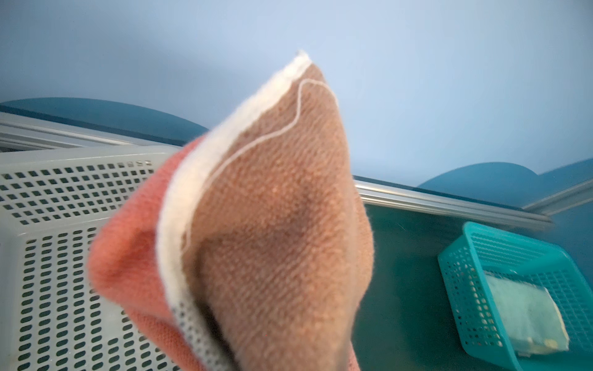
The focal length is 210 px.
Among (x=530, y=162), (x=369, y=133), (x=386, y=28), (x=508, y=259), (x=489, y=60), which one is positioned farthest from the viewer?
(x=508, y=259)

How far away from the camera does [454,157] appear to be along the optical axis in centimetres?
40.7

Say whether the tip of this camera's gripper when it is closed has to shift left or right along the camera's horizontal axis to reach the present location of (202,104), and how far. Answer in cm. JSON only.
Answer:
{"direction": "left", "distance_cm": 12.9}

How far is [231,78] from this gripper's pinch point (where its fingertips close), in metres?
0.270

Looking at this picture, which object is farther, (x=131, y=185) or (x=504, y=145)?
(x=504, y=145)

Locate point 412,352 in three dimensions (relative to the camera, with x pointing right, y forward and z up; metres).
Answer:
(0.216, 0.373, -0.263)

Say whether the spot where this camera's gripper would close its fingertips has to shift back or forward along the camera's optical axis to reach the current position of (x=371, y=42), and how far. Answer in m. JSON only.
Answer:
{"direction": "forward", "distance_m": 0.140}

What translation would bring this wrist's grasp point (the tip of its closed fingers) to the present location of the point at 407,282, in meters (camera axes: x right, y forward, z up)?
(0.241, 0.341, -0.117)

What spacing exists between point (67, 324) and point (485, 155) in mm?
706

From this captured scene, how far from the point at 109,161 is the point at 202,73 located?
0.153 metres

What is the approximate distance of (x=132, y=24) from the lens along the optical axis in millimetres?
215

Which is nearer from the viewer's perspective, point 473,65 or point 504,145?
point 473,65

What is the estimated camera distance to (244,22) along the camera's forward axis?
21.6 cm

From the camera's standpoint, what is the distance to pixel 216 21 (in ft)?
0.705

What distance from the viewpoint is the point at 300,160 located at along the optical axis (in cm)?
6.2

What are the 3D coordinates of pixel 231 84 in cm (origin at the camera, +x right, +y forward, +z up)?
(-8.1, 27.3, 13.8)

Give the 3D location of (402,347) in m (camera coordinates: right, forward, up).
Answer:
(0.196, 0.372, -0.253)

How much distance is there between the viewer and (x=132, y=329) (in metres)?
0.266

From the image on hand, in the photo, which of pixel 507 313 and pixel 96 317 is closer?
pixel 96 317

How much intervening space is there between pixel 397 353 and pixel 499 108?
40.7 cm

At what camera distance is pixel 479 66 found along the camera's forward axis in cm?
25.9

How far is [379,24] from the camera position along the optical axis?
22.0 centimetres

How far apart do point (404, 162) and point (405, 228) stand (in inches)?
6.57

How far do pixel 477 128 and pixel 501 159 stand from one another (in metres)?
0.133

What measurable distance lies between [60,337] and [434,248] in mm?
669

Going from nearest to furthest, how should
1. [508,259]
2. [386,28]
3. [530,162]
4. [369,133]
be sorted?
[386,28], [369,133], [530,162], [508,259]

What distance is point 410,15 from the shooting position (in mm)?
214
